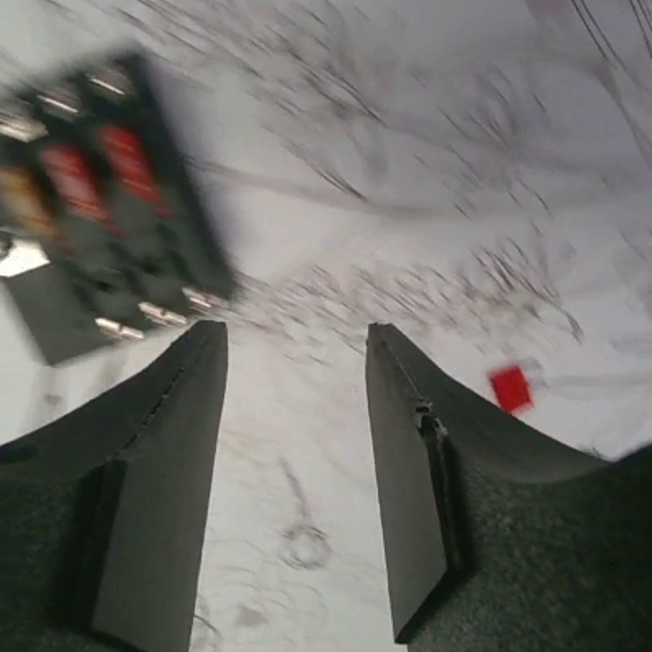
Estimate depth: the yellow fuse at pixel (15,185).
Approx. 17.3 centimeters.
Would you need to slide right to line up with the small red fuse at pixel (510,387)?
Yep.
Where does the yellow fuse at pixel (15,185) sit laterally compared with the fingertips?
Left 7.2 centimeters.
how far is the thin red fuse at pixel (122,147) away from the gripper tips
Approx. 6.9 centimeters.
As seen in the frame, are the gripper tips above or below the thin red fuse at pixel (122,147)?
Below.
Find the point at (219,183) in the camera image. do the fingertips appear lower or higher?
Lower.
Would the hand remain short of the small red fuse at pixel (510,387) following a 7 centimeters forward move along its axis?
Nope.
